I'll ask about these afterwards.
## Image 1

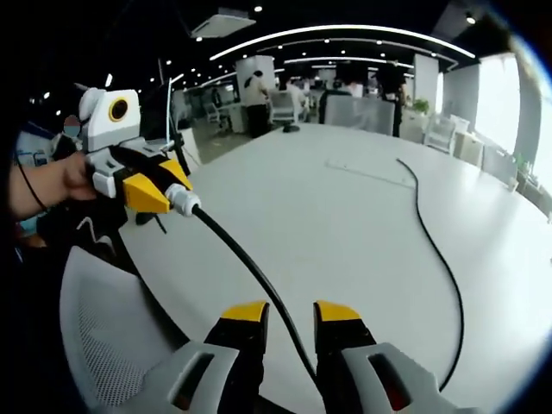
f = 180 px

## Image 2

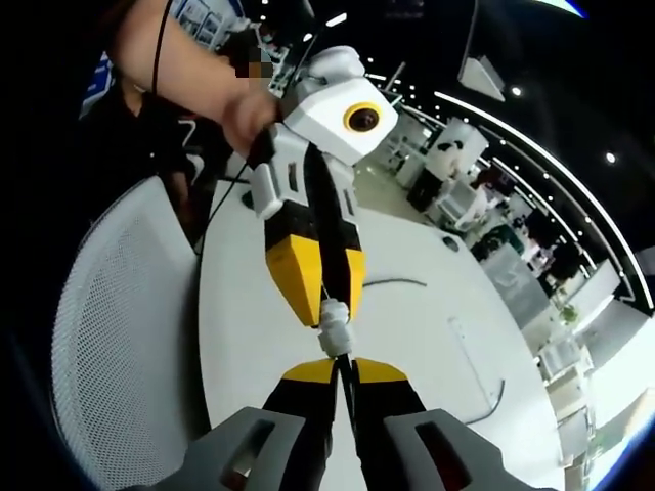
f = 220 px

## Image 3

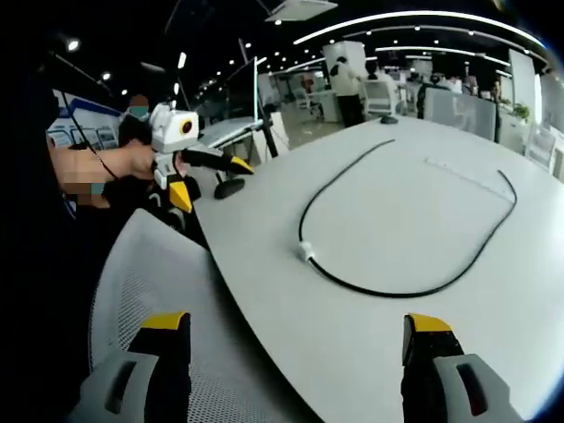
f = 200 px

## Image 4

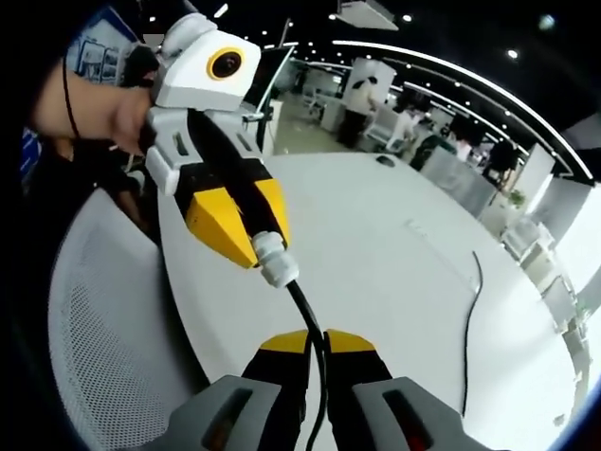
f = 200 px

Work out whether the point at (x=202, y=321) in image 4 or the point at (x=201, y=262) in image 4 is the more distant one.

point at (x=201, y=262) in image 4

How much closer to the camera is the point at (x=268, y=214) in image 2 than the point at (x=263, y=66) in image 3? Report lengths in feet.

13.7

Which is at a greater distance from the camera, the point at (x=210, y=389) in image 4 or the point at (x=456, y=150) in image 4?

point at (x=456, y=150) in image 4

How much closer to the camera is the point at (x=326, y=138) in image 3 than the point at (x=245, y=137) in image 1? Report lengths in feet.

9.1

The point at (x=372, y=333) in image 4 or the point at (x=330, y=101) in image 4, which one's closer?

point at (x=372, y=333) in image 4

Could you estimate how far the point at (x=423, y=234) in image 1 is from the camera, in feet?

1.0

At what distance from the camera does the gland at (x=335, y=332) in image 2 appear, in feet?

0.4

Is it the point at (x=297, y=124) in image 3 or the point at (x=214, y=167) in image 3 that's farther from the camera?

point at (x=297, y=124) in image 3

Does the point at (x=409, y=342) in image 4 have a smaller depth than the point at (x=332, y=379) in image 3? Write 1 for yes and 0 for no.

0

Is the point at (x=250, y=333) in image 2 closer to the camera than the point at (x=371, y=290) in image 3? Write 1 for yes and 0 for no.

0

